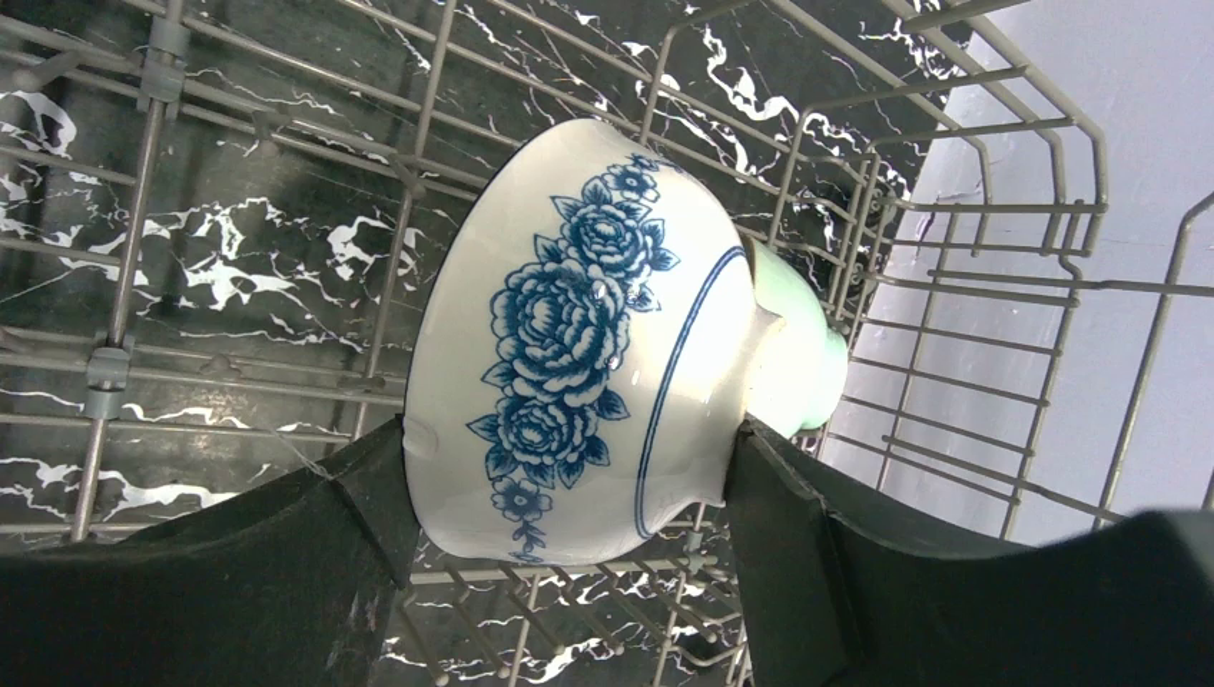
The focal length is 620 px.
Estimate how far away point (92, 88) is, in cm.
22.7
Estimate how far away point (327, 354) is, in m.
0.290
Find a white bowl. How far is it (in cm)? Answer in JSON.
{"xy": [596, 328], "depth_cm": 11.6}
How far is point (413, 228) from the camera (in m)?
0.299
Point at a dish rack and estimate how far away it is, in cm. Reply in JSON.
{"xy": [685, 583], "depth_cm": 44.8}
